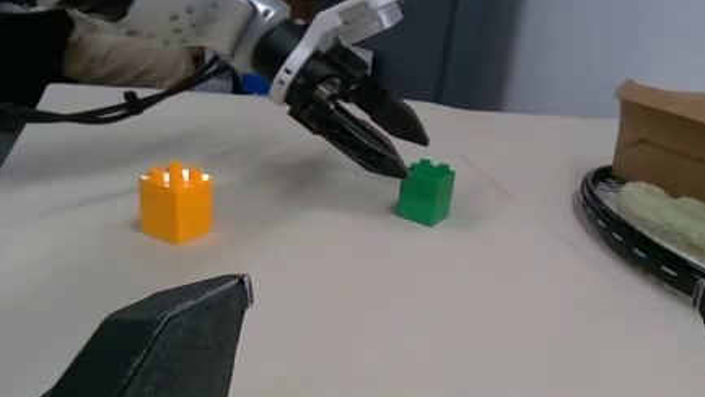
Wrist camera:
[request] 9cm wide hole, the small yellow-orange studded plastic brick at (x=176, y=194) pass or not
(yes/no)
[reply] Yes
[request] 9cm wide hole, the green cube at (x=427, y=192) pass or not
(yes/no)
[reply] Yes
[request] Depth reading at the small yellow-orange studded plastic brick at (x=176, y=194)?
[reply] Roughly 36.0cm
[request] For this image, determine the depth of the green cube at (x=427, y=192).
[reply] Roughly 45.0cm
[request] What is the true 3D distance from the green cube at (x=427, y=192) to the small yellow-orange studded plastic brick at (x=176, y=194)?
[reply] Roughly 16.6cm
